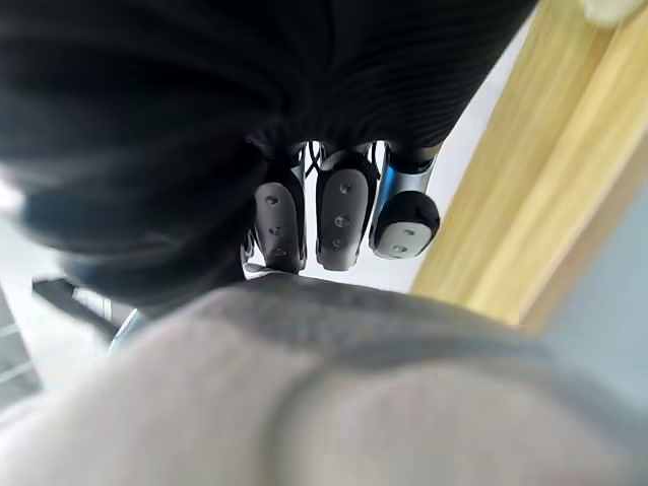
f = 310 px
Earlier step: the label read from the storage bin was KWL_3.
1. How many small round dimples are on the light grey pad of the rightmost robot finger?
There are two small round dimples on that pad.
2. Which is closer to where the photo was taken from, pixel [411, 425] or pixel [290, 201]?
pixel [411, 425]
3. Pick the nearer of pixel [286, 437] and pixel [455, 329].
pixel [286, 437]
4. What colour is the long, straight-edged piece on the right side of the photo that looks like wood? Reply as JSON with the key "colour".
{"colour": "light yellow-brown"}
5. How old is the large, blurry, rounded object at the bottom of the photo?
I can't tell its age from the photo.
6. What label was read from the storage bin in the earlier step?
KWL_3
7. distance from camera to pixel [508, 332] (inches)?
about 4.5in
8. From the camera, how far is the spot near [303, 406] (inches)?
about 2.8in
